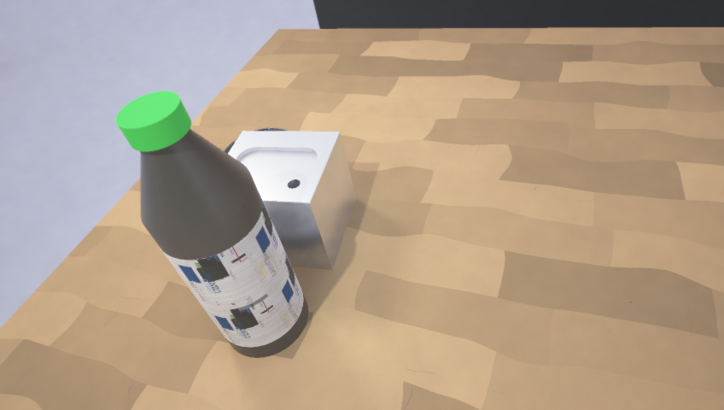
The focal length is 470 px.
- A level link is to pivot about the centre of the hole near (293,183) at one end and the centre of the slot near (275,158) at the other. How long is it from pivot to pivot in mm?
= 37
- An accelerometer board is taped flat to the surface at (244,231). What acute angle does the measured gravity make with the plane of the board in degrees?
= 0
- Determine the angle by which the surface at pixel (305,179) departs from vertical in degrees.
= 89
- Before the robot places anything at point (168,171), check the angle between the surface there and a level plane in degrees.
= 64
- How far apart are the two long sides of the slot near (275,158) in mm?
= 26
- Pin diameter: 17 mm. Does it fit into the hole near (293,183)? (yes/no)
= No
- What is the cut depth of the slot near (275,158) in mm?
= 4
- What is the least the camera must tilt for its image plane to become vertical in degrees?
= 44
